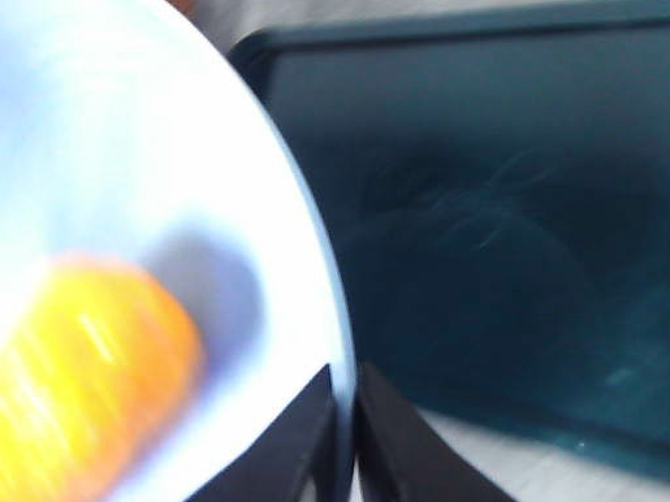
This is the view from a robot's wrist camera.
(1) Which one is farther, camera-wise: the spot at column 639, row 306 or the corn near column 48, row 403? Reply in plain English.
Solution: The spot at column 639, row 306, it's more distant.
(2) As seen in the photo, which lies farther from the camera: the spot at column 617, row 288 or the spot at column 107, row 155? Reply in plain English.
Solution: My answer is the spot at column 617, row 288.
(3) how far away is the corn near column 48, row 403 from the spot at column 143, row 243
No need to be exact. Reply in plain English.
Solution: Looks like 5 centimetres.
